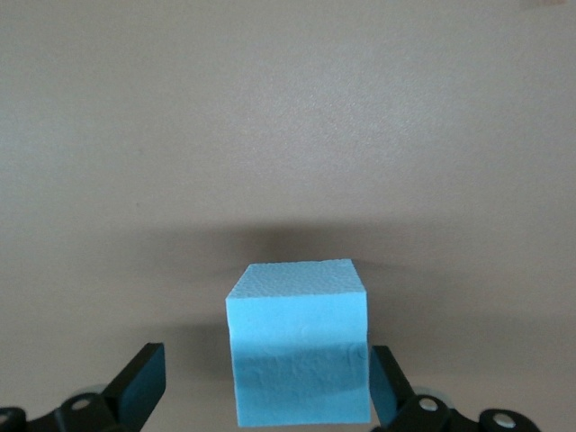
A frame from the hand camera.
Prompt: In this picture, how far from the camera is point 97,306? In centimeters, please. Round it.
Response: 20 centimetres

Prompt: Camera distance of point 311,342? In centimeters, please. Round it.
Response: 14 centimetres

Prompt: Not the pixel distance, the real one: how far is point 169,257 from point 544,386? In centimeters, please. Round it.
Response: 22 centimetres

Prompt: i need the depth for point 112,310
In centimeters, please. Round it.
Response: 20 centimetres

